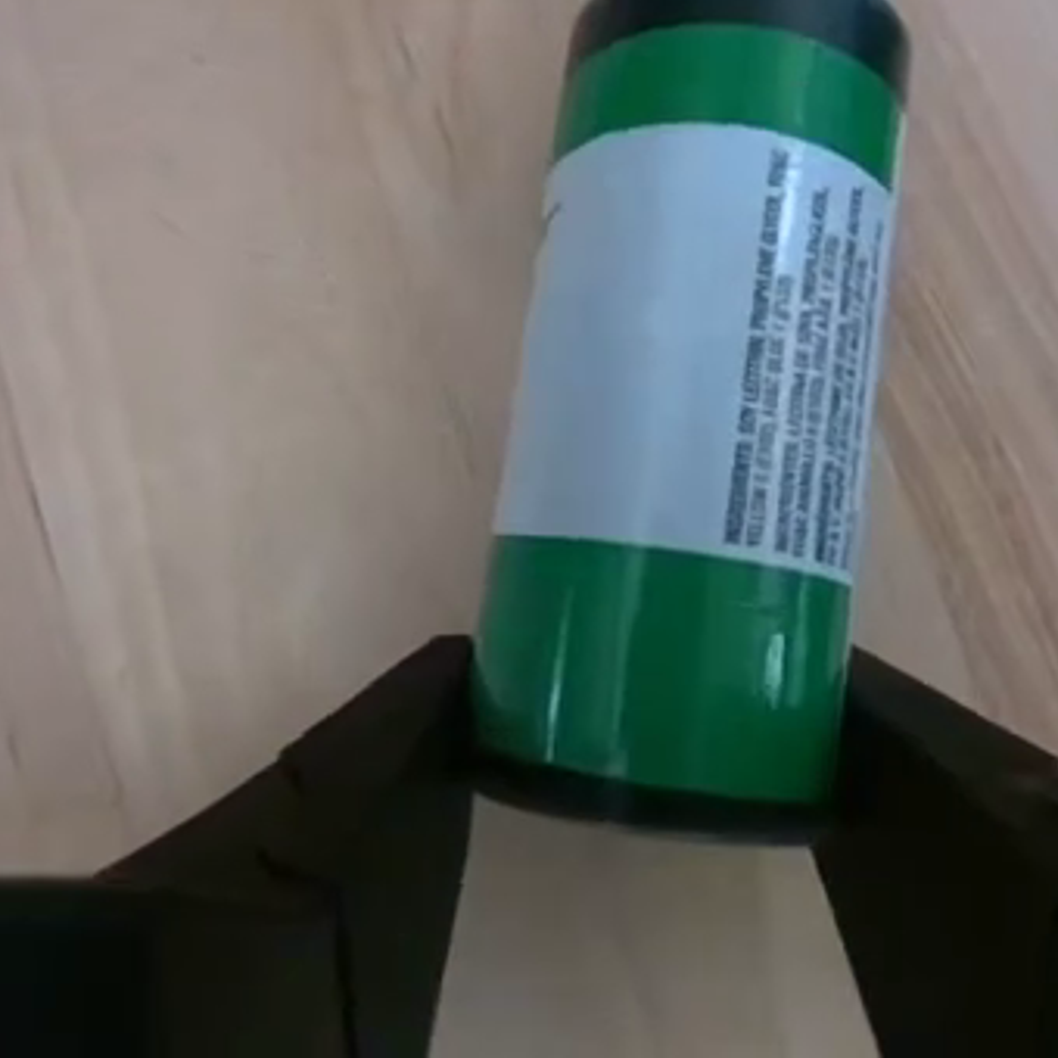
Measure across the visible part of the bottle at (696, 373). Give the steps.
Physical size ≈ 3.2 cm
Opposite edges: (520, 355), (876, 393)
Apparent size = sqrt((876 - 520)^2 + (393 - 355)^2) = 358 px
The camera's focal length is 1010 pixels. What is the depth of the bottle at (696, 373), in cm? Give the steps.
Depth = focal length * physical size / apparent size = 1010 * 3.2 / 358 = 9.0 cm
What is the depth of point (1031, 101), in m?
0.128
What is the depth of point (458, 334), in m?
0.119
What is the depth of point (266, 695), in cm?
11.2
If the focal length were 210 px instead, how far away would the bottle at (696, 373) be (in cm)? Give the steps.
Depth = focal length * physical size / apparent size = 210 * 3.2 / 358 = 1.9 cm
